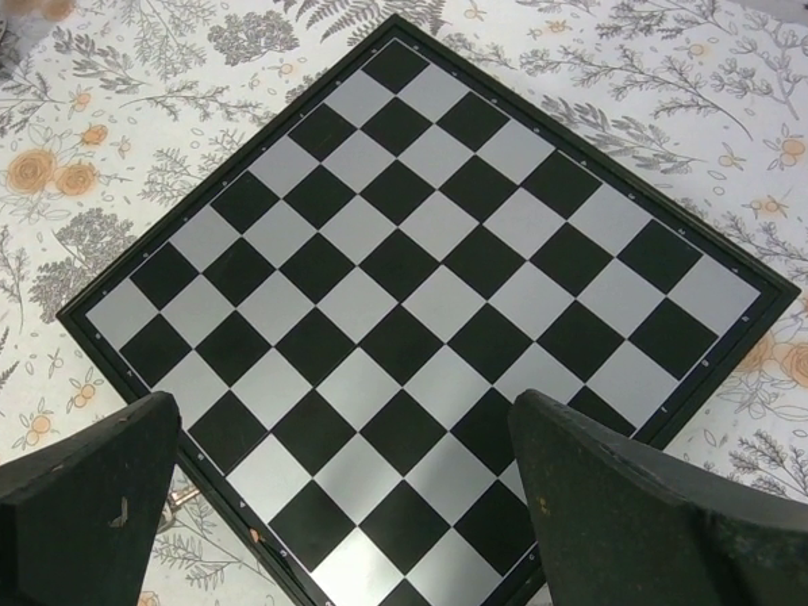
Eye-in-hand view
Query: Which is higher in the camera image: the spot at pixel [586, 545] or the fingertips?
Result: The fingertips
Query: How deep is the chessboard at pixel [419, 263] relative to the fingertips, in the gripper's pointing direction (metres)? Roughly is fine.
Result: Around 0.18 metres
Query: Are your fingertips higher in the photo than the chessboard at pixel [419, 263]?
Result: No
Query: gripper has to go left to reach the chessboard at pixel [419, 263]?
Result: No
